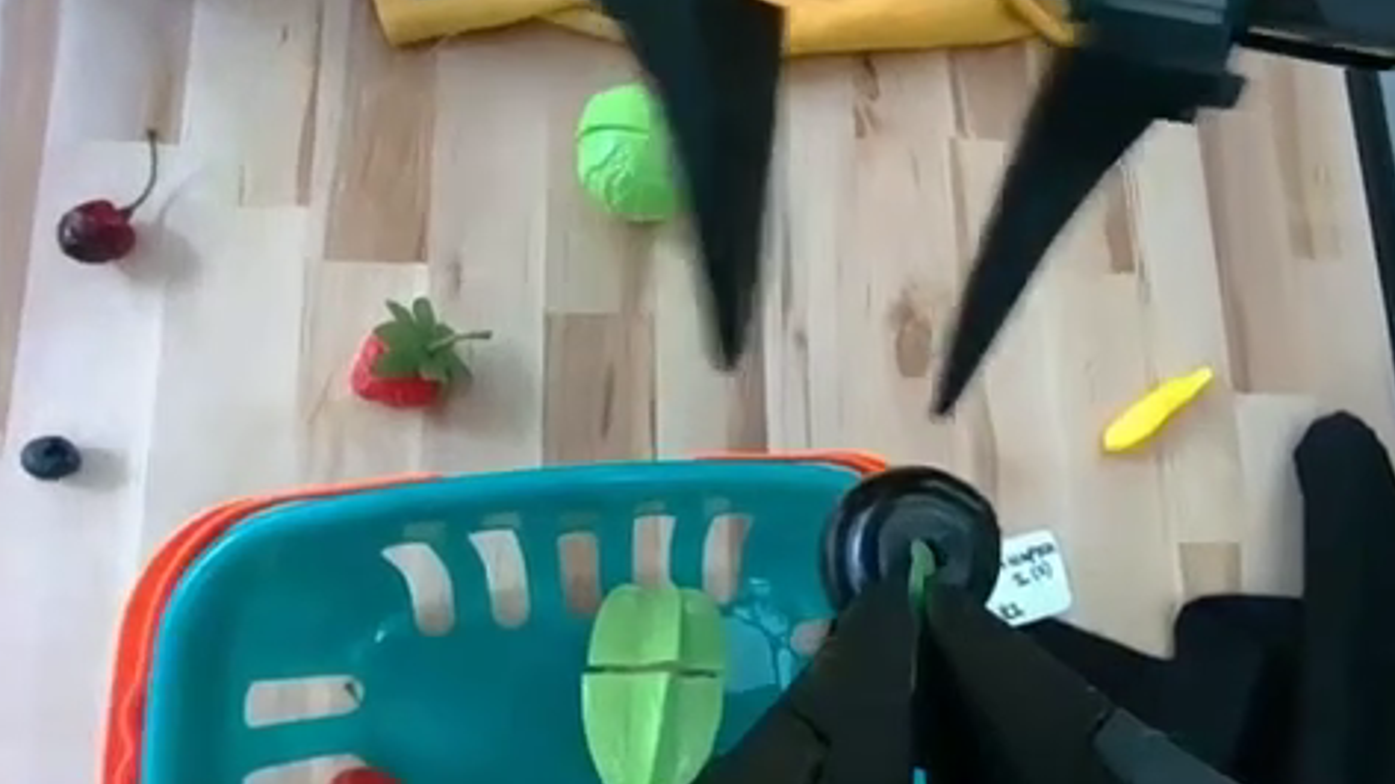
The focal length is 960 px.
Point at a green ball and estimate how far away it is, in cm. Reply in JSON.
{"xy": [635, 148], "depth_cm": 36.3}
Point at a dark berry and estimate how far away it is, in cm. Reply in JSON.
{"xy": [51, 455], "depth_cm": 32.4}
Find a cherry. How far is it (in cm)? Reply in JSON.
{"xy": [98, 225], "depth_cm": 33.5}
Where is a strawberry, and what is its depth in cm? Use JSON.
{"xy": [402, 358], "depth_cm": 33.3}
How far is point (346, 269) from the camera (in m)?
0.36
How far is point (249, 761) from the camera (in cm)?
28.4
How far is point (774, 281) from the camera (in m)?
0.40
